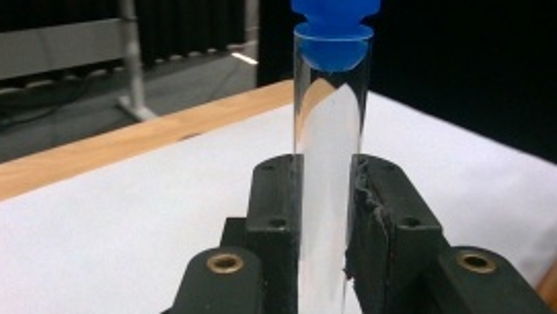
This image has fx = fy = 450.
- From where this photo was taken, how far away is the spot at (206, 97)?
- 208.7 centimetres from the camera.
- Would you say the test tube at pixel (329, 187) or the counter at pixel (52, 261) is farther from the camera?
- The farther one is the counter.
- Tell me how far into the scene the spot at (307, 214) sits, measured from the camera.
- I'd say 8.1 centimetres.
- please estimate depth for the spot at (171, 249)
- About 32.7 centimetres from the camera.
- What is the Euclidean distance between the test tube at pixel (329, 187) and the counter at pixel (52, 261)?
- My estimate is 29.2 centimetres.
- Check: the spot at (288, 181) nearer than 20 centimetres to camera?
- Yes
